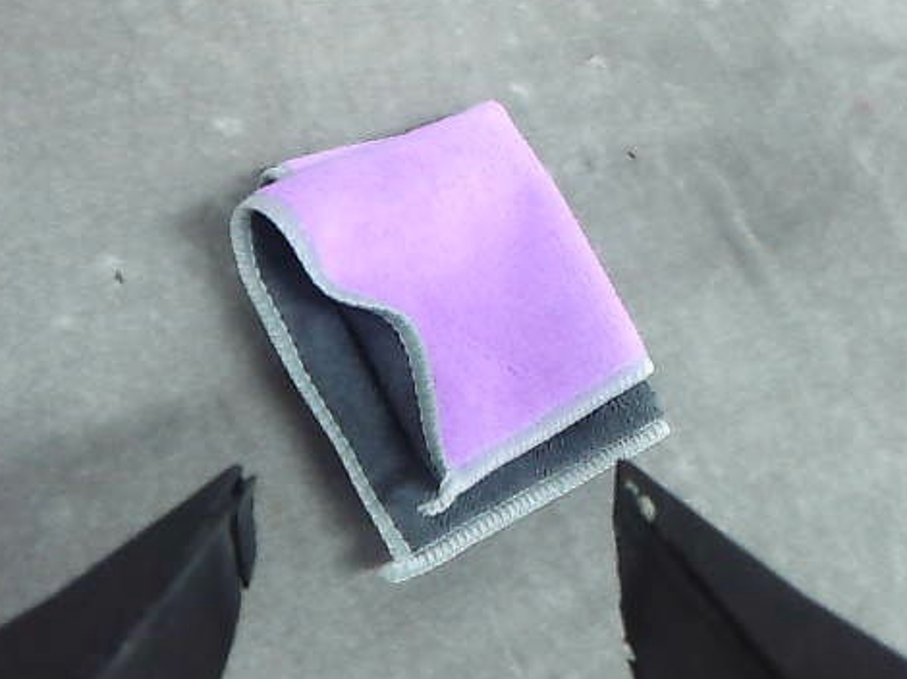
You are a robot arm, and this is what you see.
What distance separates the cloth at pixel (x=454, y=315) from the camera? 28.1 centimetres.
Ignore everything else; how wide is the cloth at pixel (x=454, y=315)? 11.4 centimetres.
